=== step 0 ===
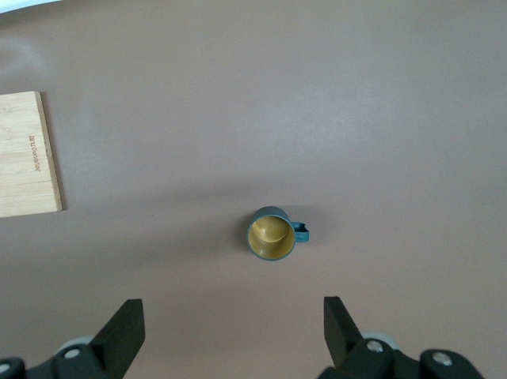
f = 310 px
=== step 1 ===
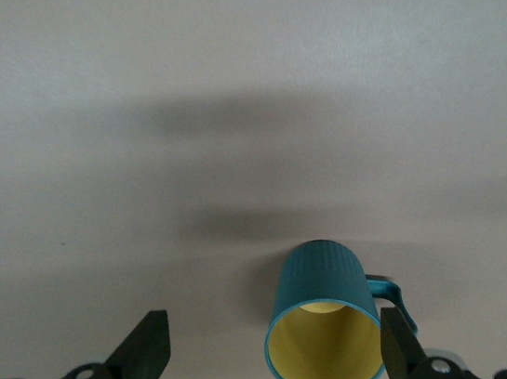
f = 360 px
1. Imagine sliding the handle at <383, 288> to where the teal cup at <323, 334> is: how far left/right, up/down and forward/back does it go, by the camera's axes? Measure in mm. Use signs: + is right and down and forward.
-54, 36, -13
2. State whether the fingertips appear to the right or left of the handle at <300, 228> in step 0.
left
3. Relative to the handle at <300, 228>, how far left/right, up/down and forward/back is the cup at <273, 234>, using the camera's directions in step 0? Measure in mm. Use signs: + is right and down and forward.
-49, 14, 11
